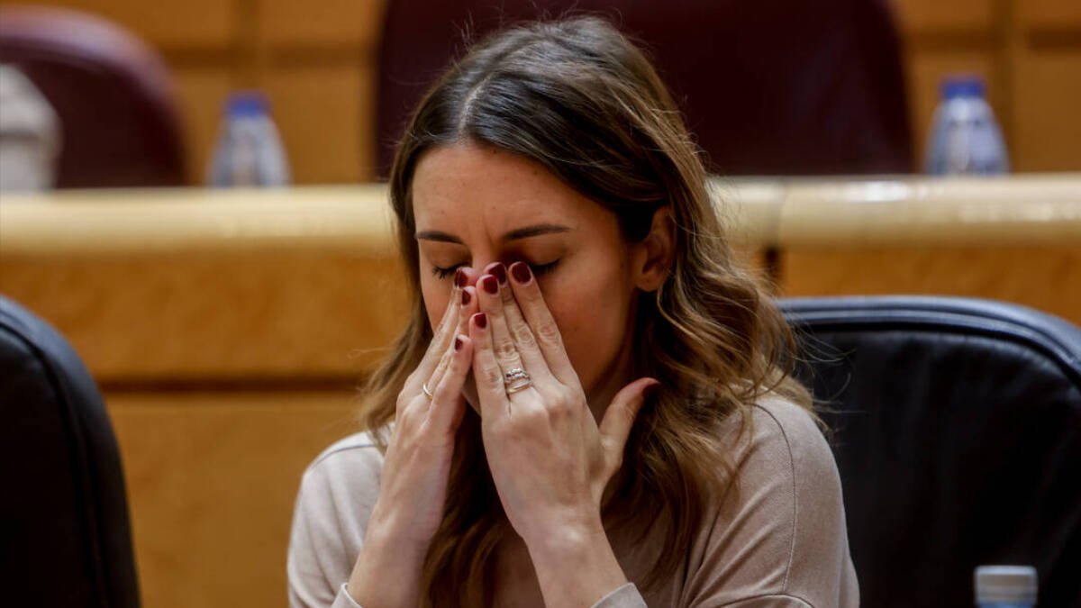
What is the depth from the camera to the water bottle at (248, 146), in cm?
724.1
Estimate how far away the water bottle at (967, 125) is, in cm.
636.1
